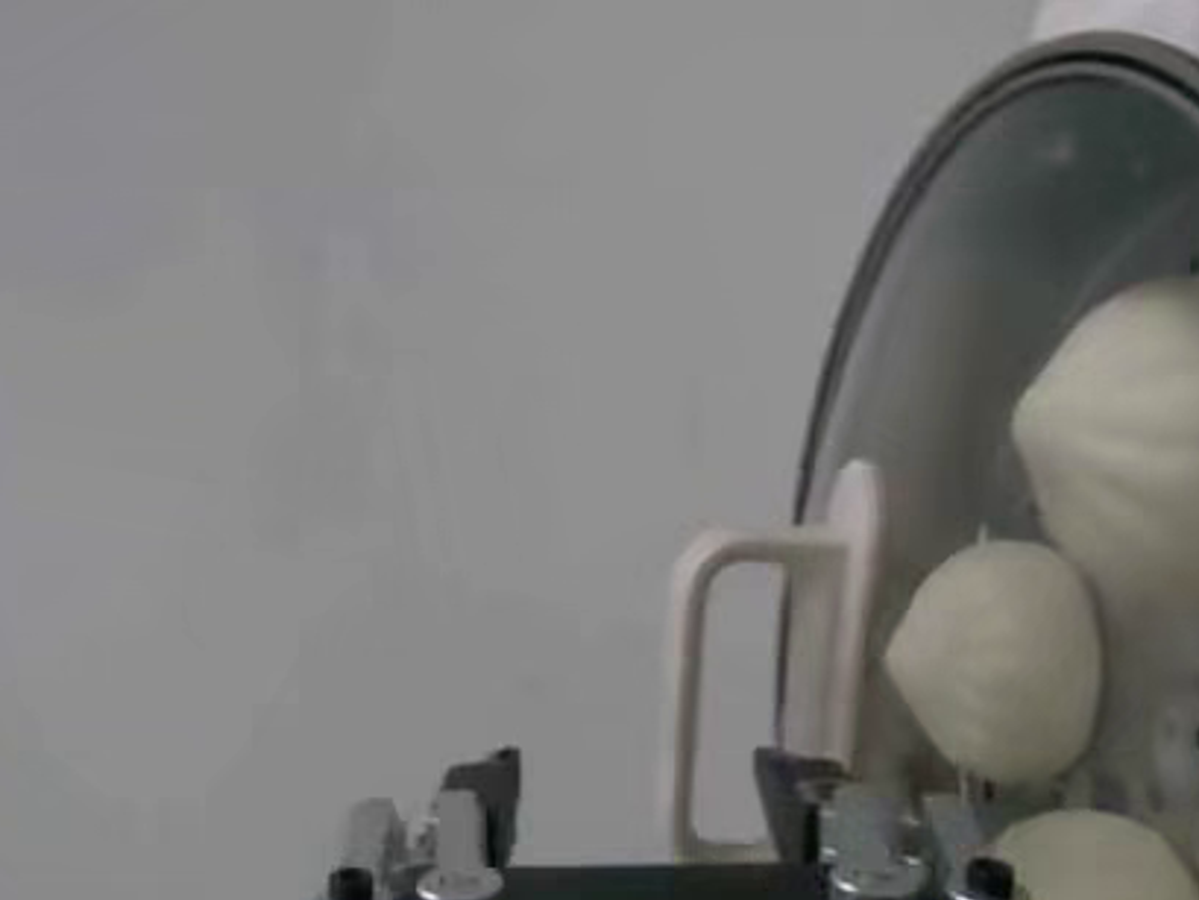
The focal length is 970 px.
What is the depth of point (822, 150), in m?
0.528
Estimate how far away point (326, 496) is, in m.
0.536
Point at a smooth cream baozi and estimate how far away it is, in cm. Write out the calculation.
Pixel: (1177, 408)
Endpoints: (1174, 279), (1174, 599)
Size in pixels = 599 − 279 = 320 px
Real size ≈ 7.4 cm
Depth = focal length × real size ÷ size in pixels = 970 × 7.4 ÷ 320 = 22.4 cm
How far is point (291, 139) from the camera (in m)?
0.516
